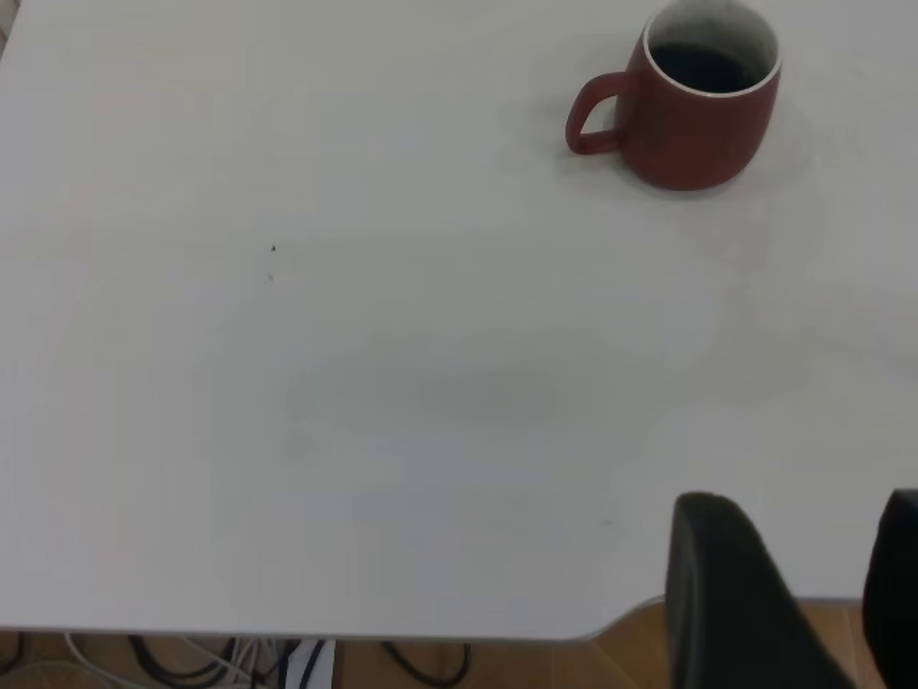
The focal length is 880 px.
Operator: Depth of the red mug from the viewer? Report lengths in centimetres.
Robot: The red mug sits about 51.3 centimeters away.
